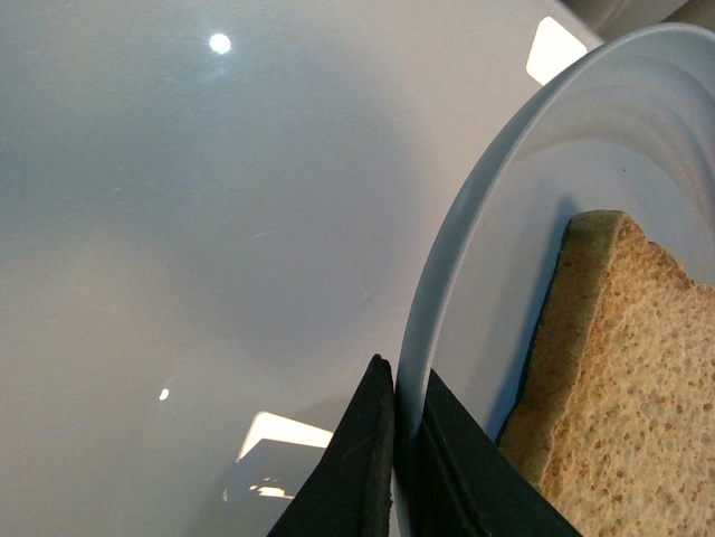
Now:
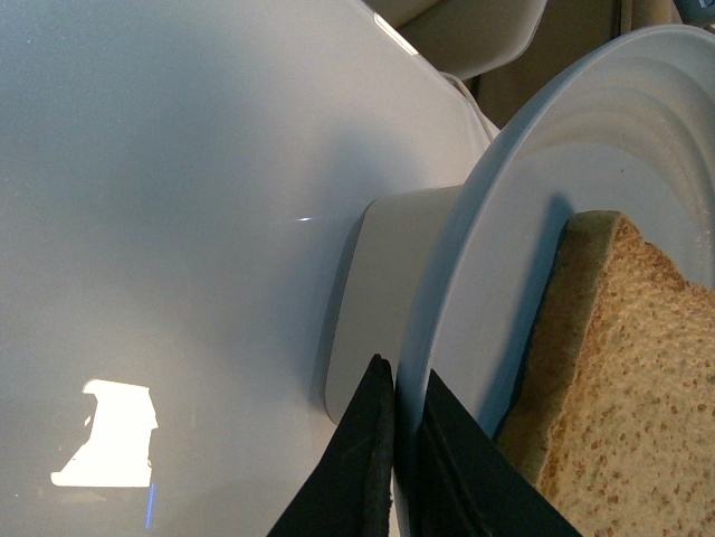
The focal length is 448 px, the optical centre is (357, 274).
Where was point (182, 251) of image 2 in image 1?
hidden
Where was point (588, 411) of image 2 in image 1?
moved
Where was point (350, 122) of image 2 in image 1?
hidden
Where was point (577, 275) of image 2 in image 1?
moved
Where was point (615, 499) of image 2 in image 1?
moved
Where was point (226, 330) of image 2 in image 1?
hidden
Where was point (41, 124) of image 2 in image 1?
hidden
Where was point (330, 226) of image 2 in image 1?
hidden
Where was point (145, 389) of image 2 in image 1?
hidden
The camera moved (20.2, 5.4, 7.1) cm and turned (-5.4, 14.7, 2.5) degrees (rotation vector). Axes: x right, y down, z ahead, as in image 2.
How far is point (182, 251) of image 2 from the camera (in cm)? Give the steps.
Match in image 1: hidden, so can't triangulate
Depth ≈ 35.5 cm
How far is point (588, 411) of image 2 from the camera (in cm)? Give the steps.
Match in image 1: it moved, so can't triangulate
Depth ≈ 12.4 cm
